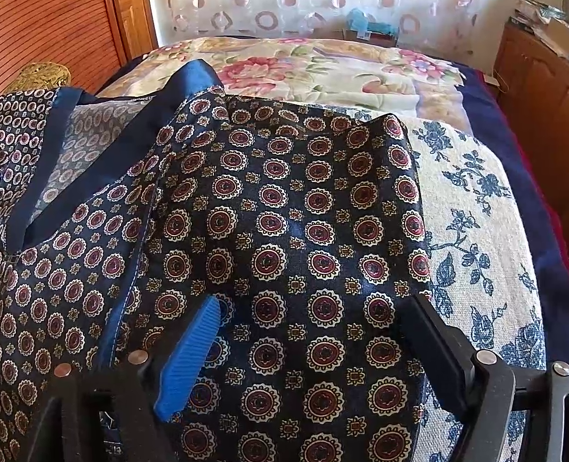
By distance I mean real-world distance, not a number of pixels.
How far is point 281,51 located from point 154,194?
1112 millimetres

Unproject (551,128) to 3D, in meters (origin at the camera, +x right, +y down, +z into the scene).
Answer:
(1.225, -0.484, 0.929)

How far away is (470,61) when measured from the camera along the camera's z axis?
1.444m

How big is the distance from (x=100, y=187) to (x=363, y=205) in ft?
0.553

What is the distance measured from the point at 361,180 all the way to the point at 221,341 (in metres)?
0.096

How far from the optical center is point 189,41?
1.164 meters

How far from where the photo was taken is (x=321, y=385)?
0.323 feet

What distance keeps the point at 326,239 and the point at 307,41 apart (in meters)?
1.264

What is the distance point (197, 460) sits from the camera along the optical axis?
88 mm

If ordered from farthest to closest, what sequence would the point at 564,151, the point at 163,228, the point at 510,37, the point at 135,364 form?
the point at 510,37 → the point at 564,151 → the point at 163,228 → the point at 135,364

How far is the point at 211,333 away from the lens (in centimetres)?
10.1

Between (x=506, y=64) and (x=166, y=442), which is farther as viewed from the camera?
(x=506, y=64)

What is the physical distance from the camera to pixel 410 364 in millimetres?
94

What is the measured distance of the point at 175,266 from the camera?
0.136 metres

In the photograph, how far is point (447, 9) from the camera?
124.2cm

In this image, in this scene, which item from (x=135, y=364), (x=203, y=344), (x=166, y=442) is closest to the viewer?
(x=166, y=442)

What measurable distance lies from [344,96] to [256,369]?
0.817 metres

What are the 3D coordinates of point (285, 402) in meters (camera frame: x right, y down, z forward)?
(-0.001, 0.063, 0.098)

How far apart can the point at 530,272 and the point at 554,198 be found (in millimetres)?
1347

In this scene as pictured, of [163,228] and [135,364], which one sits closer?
[135,364]

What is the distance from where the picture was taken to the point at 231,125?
0.177 meters

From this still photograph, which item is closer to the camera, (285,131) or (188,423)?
(188,423)

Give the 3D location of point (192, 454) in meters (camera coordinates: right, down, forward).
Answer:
(-0.038, 0.087, 0.090)
